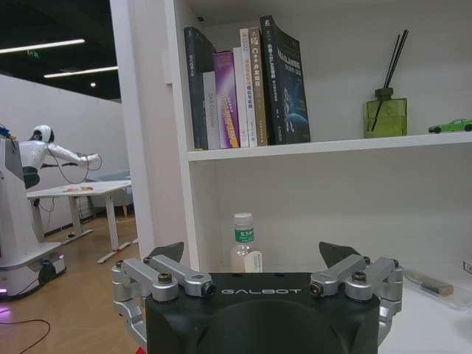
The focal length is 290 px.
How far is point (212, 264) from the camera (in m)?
0.726
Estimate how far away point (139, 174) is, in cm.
85.2
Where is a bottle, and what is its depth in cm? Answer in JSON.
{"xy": [392, 121], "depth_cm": 69.8}
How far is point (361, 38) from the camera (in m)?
0.716
